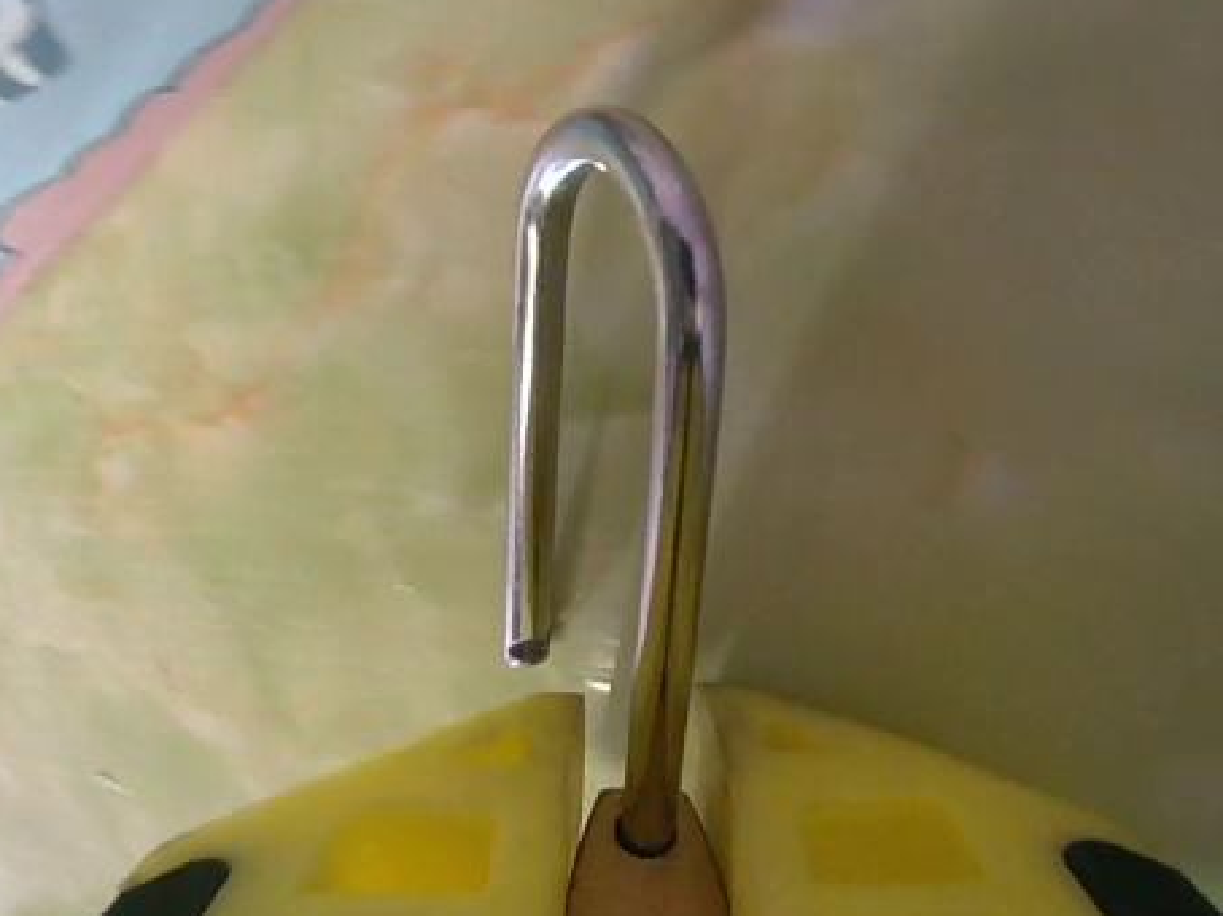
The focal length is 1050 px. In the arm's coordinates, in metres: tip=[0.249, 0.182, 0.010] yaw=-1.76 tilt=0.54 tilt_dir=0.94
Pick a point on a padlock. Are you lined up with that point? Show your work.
Padlock: at (674, 540)
Going straight down, the gripper lands at: (655, 726)
Error right in the image ≈ 0.009 m
Error up in the image ≈ 0.025 m
Image right, in the arm's axes = (cos(yaw), sin(yaw)) = (cos(-1.76), sin(-1.76)) = (-0.188, -0.982)
Image up, in the arm's axes = (-sin(yaw), cos(yaw)) = (0.982, -0.188)
Move = error right × image right + error up × image up = 0.009 × (-0.188, -0.982) + 0.025 × (0.982, -0.188) = (0.023, -0.014) m
New position = tip + move = (0.249, 0.182) + (0.023, -0.014) = (0.272, 0.168) m
Length of the move = √(0.023² + (-0.014)²) = 0.027 m
Lined up (within 0.02 m)? 0.027 ≥ 0.02, so no
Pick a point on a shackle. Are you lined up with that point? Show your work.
Shackle: at (620, 144)
Going straight down, the gripper lands at: (655, 726)
Error right in the image ≈ 0.003 m
Error up in the image ≈ 0.052 m
Image right, in the arm's axes = (cos(yaw), sin(yaw)) = (cos(-1.76), sin(-1.76)) = (-0.188, -0.982)
Image up, in the arm's axes = (-sin(yaw), cos(yaw)) = (0.982, -0.188)
Move = error right × image right + error up × image up = 0.003 × (-0.188, -0.982) + 0.052 × (0.982, -0.188) = (0.050, -0.013) m
New position = tip + move = (0.249, 0.182) + (0.050, -0.013) = (0.299, 0.169) m
Length of the move = √(0.050² + (-0.013)²) = 0.052 m
Lined up (within 0.02 m)? 0.052 ≥ 0.02, so no
